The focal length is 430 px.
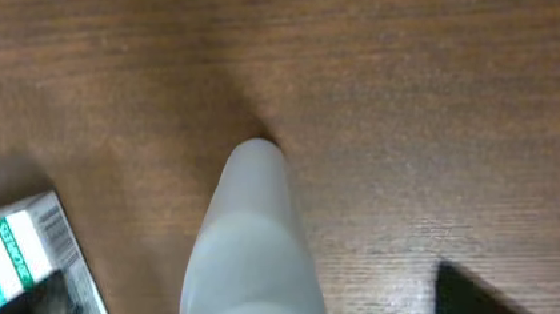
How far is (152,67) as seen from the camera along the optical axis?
0.554 ft

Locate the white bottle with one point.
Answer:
(246, 217)

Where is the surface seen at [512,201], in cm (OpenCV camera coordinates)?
(9.3, 1.8, 18.6)

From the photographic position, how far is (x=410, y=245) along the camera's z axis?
0.622 feet

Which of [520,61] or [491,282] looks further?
[491,282]

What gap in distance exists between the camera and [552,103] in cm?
17.7

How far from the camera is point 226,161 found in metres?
0.178

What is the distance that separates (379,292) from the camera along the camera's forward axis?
19.4 centimetres

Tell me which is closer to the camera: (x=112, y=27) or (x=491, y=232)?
(x=112, y=27)

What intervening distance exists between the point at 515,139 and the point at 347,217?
73 mm

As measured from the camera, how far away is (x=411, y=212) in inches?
7.33

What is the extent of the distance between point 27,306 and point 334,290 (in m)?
0.143

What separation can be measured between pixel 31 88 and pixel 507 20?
19.1 centimetres

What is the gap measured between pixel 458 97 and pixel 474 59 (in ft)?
0.051

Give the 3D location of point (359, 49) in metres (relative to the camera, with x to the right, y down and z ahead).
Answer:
(0.030, -0.042, 0.170)

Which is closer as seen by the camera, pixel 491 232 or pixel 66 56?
pixel 66 56

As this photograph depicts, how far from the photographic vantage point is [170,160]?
0.178 meters

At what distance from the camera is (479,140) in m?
0.180
